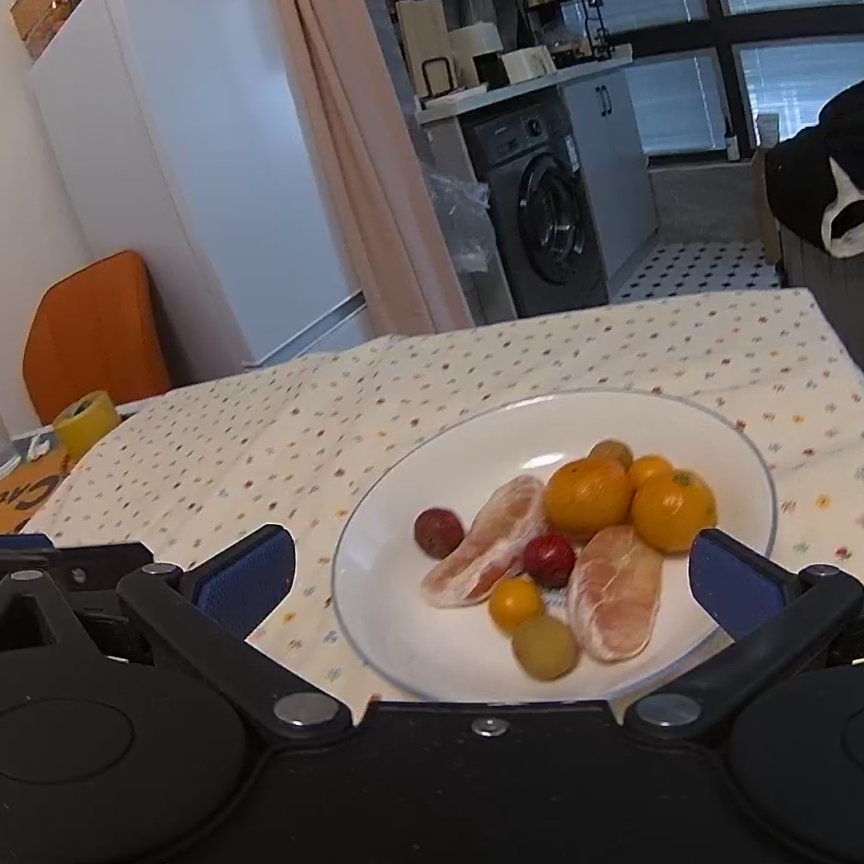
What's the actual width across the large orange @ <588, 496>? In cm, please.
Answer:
approximately 4.2 cm
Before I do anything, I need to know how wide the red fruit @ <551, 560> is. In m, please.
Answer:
approximately 0.023 m
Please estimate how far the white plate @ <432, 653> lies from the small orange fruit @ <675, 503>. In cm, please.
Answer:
approximately 12.6 cm
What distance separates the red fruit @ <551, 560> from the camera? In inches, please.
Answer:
approximately 10.5 in
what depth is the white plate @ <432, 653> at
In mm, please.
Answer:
approximately 253 mm
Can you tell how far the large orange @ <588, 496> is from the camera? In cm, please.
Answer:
approximately 28.0 cm
